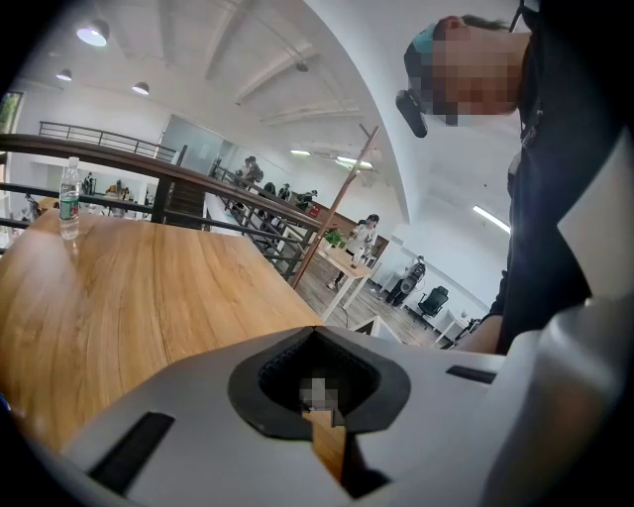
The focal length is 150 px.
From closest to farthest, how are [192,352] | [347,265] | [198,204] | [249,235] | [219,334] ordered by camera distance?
[192,352] → [219,334] → [347,265] → [249,235] → [198,204]

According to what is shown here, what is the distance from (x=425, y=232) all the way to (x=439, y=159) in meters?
1.862

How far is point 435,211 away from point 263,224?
4.164 metres

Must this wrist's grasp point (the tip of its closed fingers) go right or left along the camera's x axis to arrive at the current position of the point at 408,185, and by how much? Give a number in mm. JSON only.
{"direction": "right", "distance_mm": 1479}

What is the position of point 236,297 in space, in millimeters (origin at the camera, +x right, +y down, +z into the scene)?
(-233, 131, 405)

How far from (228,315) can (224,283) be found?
126 millimetres

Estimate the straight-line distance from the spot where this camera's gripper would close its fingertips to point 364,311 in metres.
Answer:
2.666

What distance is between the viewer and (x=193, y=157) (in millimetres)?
3803

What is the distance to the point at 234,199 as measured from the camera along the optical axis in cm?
73.6

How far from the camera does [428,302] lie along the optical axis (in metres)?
3.164

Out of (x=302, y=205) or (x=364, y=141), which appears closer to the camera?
(x=364, y=141)

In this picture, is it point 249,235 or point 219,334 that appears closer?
point 219,334

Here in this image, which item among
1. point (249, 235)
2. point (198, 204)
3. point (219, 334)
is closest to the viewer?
point (219, 334)

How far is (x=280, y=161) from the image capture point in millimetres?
4742

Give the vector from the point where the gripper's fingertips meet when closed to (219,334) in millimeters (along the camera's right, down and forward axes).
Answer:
(-220, 127, 167)

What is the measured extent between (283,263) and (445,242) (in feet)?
12.938

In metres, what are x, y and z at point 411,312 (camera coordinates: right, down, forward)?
(2.618, 1.595, 3.477)

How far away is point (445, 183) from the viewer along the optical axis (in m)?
2.534

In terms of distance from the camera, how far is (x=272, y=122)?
3816mm

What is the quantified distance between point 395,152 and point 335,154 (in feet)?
9.983

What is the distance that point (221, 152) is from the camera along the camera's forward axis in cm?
435.5

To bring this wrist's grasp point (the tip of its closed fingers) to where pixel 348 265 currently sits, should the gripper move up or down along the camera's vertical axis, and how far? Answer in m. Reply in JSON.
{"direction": "down", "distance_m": 0.072}

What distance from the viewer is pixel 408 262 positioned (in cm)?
361.2

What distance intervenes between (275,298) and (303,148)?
17.322 ft

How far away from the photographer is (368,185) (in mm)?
4238

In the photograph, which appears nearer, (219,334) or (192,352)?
(192,352)

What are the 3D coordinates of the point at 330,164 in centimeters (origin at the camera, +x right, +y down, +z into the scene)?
(52.1, -296.3, 453.4)
